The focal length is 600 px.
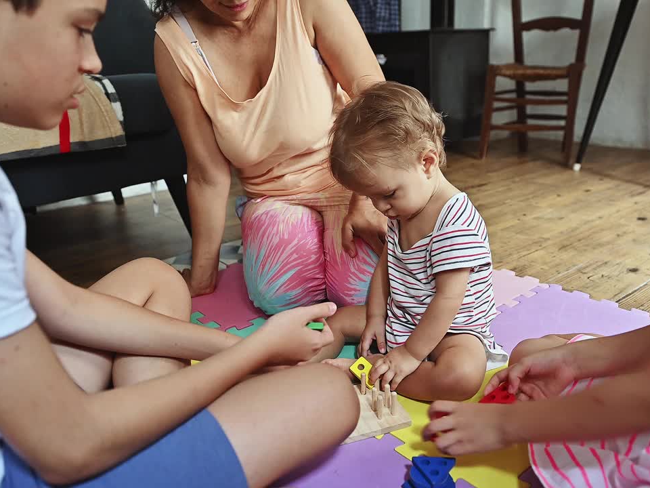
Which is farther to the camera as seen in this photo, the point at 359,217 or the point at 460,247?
the point at 359,217

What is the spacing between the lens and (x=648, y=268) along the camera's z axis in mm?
1416

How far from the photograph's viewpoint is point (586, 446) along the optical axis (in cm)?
66

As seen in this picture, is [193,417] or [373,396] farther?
[373,396]

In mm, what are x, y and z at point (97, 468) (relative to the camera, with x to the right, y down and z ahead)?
(-200, 198, 546)

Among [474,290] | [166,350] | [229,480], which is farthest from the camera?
[474,290]

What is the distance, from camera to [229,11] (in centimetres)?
117

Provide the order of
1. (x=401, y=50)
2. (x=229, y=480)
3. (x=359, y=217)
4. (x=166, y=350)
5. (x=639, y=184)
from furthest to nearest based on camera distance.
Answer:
1. (x=401, y=50)
2. (x=639, y=184)
3. (x=359, y=217)
4. (x=166, y=350)
5. (x=229, y=480)

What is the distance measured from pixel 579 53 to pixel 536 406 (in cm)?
260

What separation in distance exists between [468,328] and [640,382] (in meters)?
0.48

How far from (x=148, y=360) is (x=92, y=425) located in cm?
24

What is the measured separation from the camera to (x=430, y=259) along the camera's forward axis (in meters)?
0.95

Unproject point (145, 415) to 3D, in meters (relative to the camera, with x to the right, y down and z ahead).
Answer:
(-0.16, 0.16, 0.56)

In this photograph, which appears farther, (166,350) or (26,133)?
(26,133)

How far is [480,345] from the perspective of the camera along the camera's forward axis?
3.17 feet

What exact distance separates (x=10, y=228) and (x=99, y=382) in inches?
12.8

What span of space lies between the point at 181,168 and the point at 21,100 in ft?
3.97

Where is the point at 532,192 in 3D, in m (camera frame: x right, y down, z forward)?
(0.78, -0.20, 2.22)

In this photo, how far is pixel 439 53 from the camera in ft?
9.29

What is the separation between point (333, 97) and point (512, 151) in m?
2.04

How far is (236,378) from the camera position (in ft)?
2.13

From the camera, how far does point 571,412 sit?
558mm

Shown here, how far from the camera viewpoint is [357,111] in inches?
36.9
